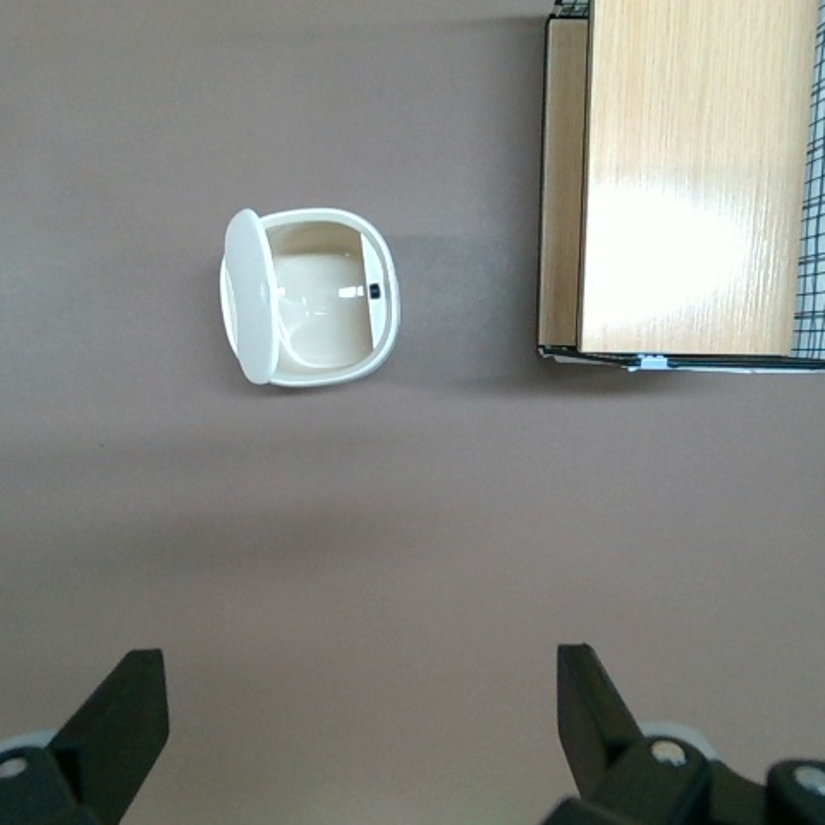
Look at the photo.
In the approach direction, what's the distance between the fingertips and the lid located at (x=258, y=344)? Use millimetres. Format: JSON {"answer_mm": 317}
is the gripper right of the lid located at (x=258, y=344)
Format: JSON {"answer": true}
